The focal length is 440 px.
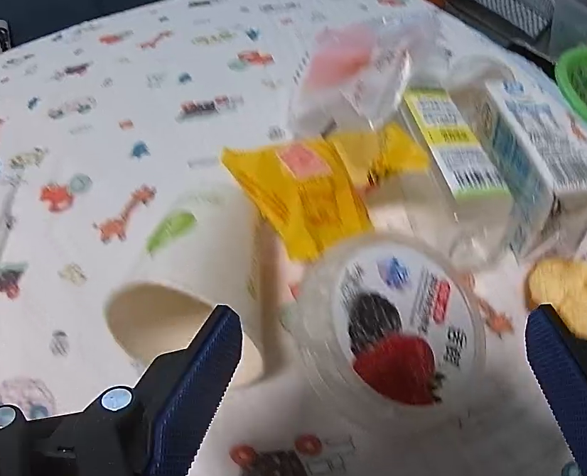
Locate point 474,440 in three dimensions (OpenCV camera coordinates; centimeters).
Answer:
(7.9, 9.7, 17.6)

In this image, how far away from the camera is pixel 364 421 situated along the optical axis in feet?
0.53

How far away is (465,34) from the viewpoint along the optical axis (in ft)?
1.46

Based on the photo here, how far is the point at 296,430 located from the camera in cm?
18.9

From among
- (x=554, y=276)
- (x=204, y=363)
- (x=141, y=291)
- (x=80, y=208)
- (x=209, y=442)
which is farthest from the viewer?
(x=80, y=208)

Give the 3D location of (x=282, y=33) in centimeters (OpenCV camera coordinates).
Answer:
(-1.9, -22.7, 45.4)

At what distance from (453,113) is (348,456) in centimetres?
20.4

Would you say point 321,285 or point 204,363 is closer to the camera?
point 204,363

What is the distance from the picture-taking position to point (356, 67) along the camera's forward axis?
0.27 m

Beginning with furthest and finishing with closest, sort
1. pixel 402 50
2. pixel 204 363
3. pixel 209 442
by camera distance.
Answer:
pixel 402 50 > pixel 209 442 > pixel 204 363

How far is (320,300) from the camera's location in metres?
0.17

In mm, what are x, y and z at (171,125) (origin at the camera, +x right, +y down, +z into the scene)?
(-103, -89, 346)

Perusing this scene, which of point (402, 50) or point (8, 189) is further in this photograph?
point (8, 189)

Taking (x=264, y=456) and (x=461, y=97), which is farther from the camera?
(x=461, y=97)

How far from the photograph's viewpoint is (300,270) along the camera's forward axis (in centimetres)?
24.7

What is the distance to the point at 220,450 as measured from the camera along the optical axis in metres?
0.18

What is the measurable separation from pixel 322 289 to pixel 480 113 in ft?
0.59

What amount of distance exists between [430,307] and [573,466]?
0.11 meters

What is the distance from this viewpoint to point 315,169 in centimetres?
24.1

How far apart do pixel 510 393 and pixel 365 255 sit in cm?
10.2

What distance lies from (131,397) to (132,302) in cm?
9.3

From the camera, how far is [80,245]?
0.881ft

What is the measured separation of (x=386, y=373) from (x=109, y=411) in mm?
112
